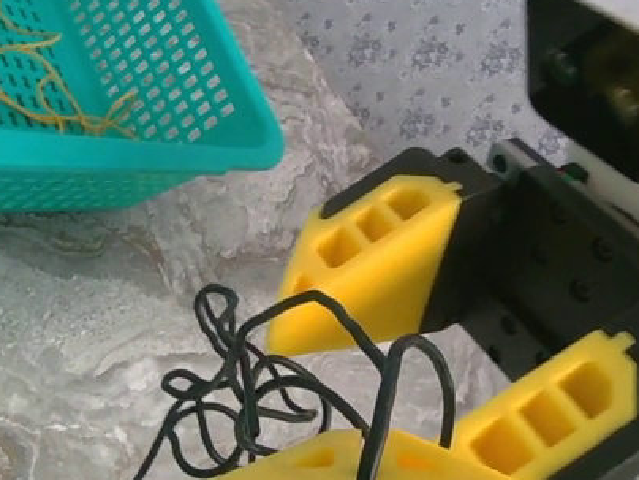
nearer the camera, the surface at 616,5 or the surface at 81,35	the surface at 616,5
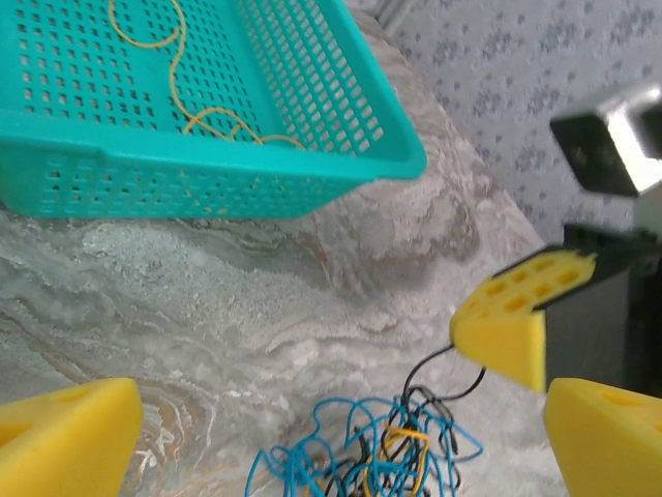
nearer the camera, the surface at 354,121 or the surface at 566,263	the surface at 566,263
